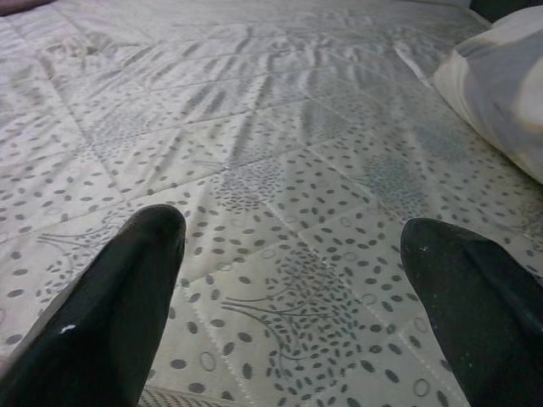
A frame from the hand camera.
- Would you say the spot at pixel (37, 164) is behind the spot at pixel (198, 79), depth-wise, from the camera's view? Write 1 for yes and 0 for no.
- 0
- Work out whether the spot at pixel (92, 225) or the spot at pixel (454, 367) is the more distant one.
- The spot at pixel (92, 225).
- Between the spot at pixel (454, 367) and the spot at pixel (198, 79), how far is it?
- 0.503 m.
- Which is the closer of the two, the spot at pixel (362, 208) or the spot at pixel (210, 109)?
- The spot at pixel (362, 208).
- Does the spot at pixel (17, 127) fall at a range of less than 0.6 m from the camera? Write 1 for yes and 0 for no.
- 1
